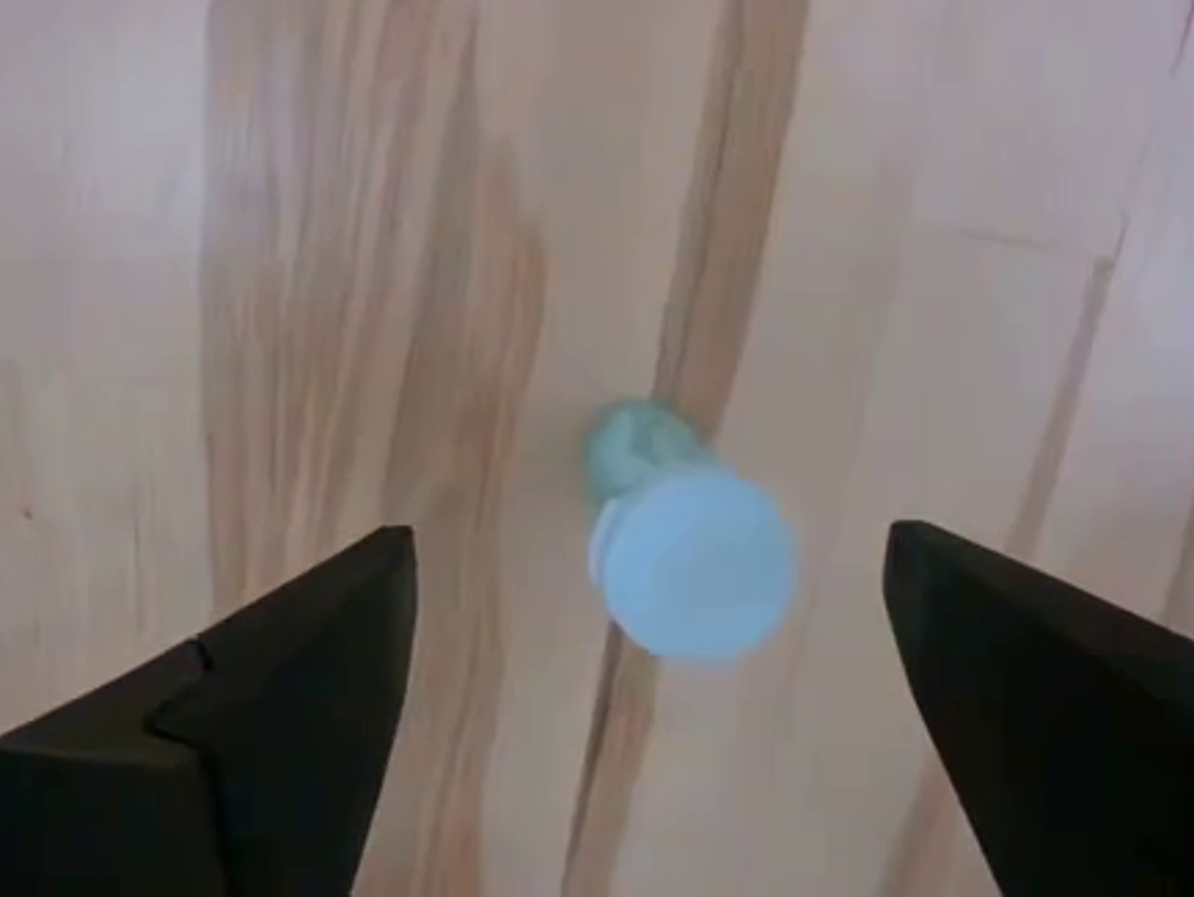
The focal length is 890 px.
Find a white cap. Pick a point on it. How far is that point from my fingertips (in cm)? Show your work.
Where the fingertips would meet: at (653, 566), depth ≈ 11.0 cm
White cap: at (691, 551), depth ≈ 12.1 cm
Ahead = object depth − fingertip depth = 12.1 − 11.0 = 1.1 cm
Right of the fingertips ≈ 0.6 cm
Down from the fingertips ≈ 0.0 cm
Distance = √(ahead² + right² + down²) = √(1.1² + 0.6² + 0.0²) = 1.3 cm
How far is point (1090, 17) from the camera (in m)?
0.170
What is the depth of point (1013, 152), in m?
0.174
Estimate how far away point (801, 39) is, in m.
0.166
